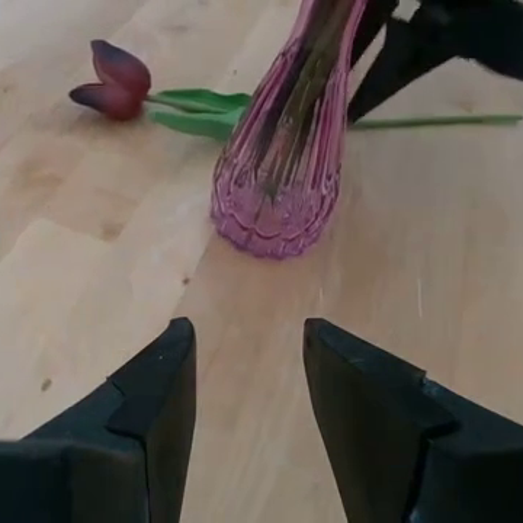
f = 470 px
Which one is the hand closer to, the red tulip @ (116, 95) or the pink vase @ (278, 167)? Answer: The pink vase
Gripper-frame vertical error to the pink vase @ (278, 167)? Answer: 2.3 cm up
